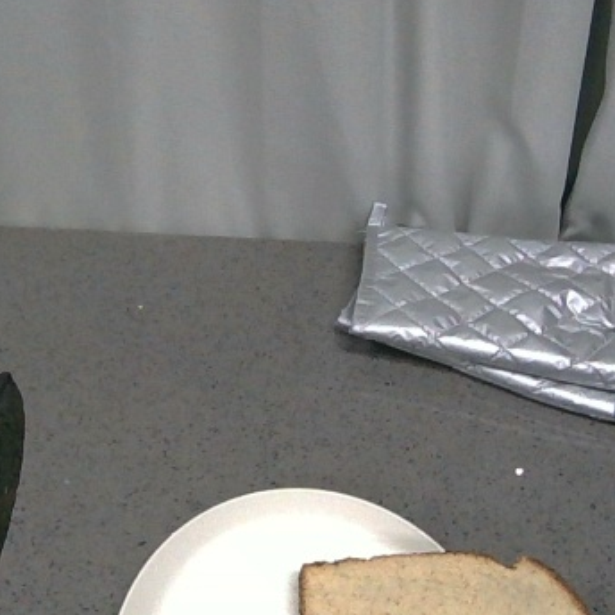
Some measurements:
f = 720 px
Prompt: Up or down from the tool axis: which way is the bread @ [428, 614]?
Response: down

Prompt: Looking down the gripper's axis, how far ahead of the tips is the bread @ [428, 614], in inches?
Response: 5.1 inches

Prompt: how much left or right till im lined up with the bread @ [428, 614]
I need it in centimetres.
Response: right 7.7 centimetres

